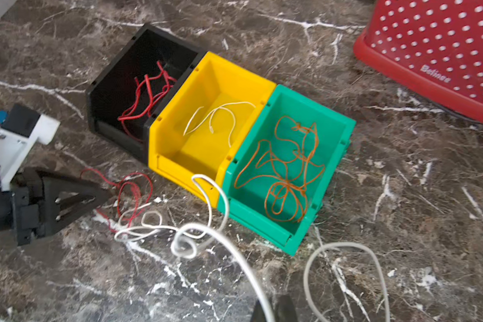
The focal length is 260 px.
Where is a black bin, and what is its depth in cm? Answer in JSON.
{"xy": [153, 46], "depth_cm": 44.5}
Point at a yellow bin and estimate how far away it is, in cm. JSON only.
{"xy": [218, 83], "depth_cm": 44.4}
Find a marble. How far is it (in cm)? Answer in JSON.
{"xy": [467, 206], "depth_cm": 38.6}
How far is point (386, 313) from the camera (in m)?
0.343
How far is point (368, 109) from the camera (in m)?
0.447
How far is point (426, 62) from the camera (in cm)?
39.7
